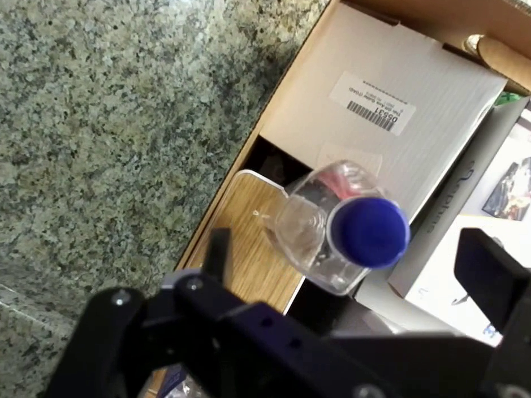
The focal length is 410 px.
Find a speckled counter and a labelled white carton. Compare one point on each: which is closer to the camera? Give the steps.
Speckled counter: pixel (47, 112), depth ≈ 49.1 cm
Labelled white carton: pixel (386, 74), depth ≈ 33.6 cm
Depths: 33.6 < 49.1
Closer to the camera: labelled white carton
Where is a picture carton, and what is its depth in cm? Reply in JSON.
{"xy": [527, 208], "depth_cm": 30.5}
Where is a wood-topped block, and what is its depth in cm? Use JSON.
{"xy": [255, 231], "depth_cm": 34.6}
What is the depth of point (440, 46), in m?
0.33
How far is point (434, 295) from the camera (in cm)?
30.8
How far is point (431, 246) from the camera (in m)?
0.32
